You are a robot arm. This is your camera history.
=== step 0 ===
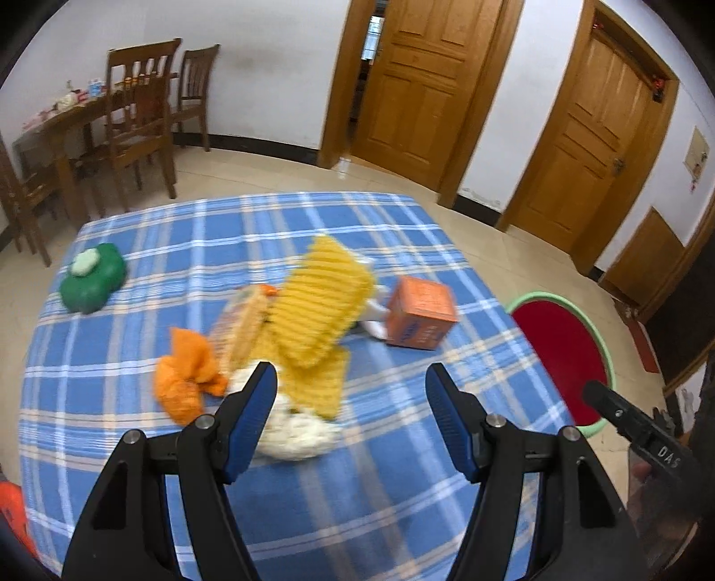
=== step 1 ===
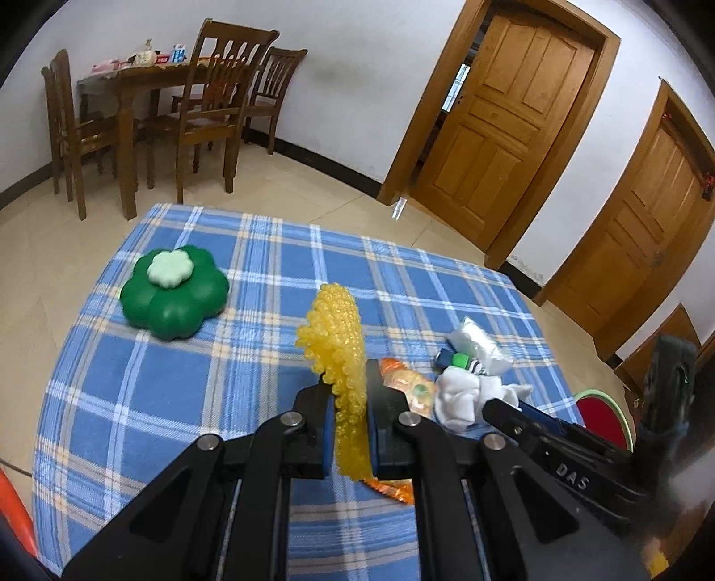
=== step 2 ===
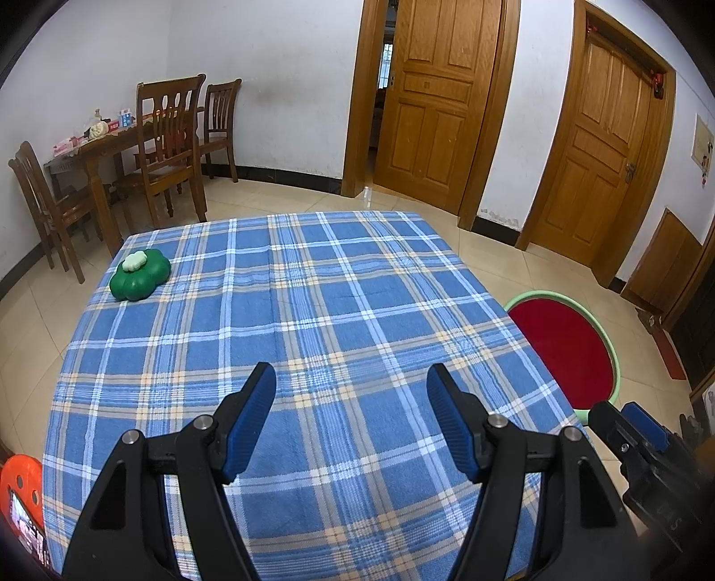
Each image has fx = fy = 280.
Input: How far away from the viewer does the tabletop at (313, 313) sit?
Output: 29 cm.
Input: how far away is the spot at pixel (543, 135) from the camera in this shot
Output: 118 cm.
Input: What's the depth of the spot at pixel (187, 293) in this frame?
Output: 29 cm.
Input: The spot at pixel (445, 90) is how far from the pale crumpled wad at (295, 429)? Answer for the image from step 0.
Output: 203 cm.
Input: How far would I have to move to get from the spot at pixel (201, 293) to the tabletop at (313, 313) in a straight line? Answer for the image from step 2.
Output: 14 cm.
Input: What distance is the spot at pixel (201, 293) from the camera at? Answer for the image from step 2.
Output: 29 cm.
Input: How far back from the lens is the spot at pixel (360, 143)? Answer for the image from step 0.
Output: 196 cm.
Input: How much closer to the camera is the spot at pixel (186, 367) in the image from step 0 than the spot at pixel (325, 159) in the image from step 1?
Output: 173 cm.
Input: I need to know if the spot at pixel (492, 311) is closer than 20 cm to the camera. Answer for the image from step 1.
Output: No.
